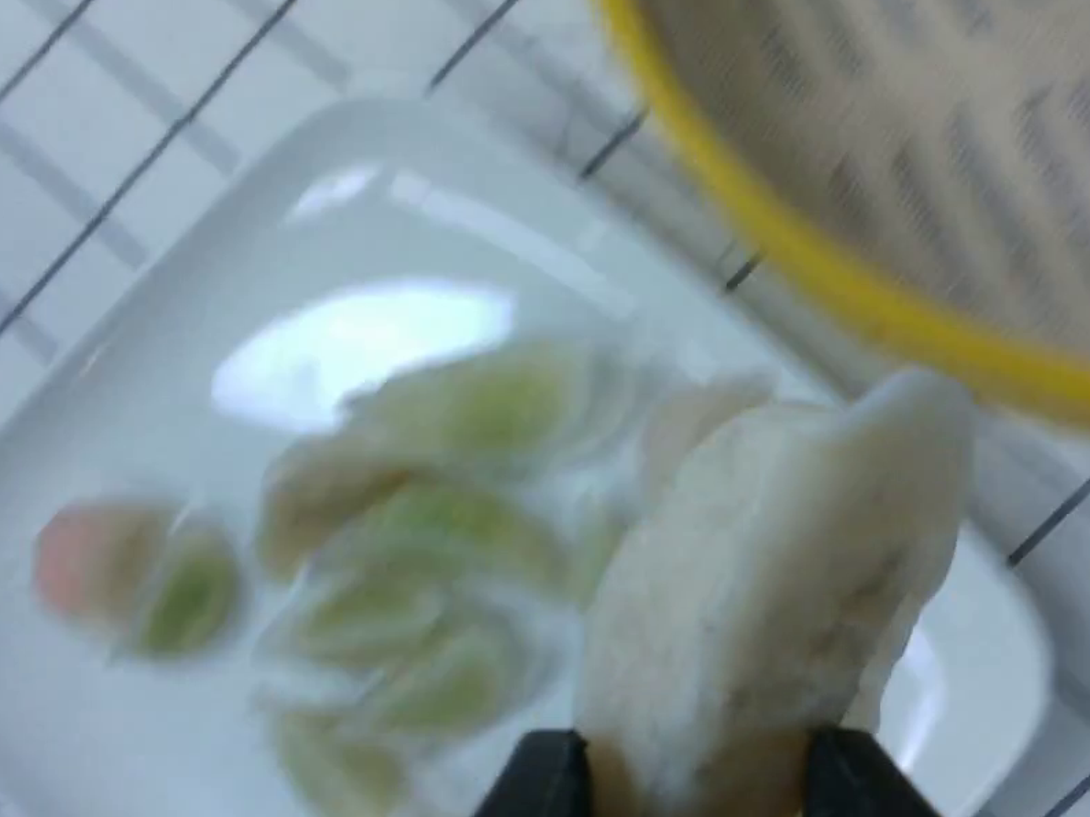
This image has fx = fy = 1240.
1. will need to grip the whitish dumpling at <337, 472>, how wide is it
approx. 2.3 centimeters
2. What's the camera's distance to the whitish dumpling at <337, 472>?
approx. 30.0 centimeters
